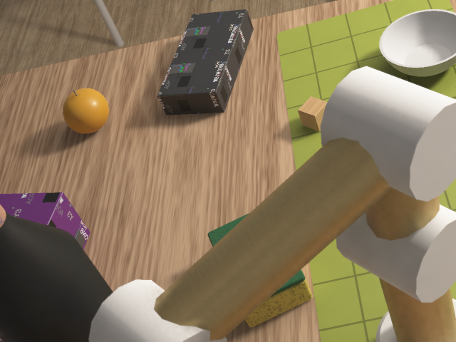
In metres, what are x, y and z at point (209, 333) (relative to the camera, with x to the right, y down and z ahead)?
(-0.013, 0.110, 0.545)

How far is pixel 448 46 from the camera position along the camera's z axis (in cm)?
98.0

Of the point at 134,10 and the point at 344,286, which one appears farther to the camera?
the point at 134,10

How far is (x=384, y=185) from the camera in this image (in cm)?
52.3

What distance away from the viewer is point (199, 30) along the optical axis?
1.109 metres

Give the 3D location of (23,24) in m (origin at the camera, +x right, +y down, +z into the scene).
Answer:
(-0.814, -0.584, 3.208)

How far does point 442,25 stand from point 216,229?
39.0 centimetres

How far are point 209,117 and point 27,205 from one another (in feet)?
0.861

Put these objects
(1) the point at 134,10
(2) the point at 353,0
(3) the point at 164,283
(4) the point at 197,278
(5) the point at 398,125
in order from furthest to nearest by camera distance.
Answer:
1. (1) the point at 134,10
2. (2) the point at 353,0
3. (3) the point at 164,283
4. (4) the point at 197,278
5. (5) the point at 398,125

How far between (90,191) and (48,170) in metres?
0.086

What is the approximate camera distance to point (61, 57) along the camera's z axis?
2963 millimetres

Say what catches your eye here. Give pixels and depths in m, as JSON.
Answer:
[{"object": "box", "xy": [206, 63], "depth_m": 1.054}]

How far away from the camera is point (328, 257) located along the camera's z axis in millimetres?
829

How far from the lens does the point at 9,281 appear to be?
1.881 ft

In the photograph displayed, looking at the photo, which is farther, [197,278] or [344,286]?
[344,286]

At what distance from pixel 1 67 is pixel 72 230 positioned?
2.273 meters

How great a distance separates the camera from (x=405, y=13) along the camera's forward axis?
1058 mm

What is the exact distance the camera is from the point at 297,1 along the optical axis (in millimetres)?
2751
